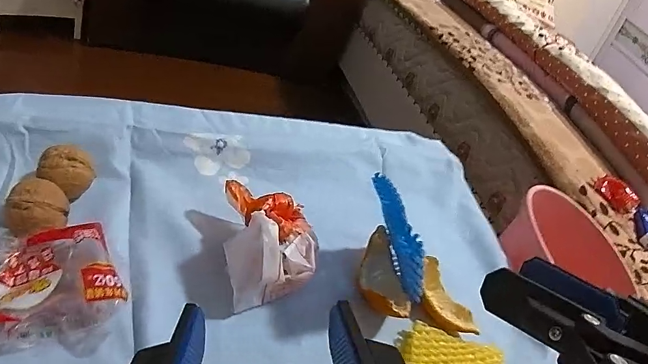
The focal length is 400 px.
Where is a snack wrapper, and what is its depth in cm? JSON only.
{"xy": [271, 258], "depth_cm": 20.3}
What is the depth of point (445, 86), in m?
0.872
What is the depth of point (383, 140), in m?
0.368
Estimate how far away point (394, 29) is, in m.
1.086
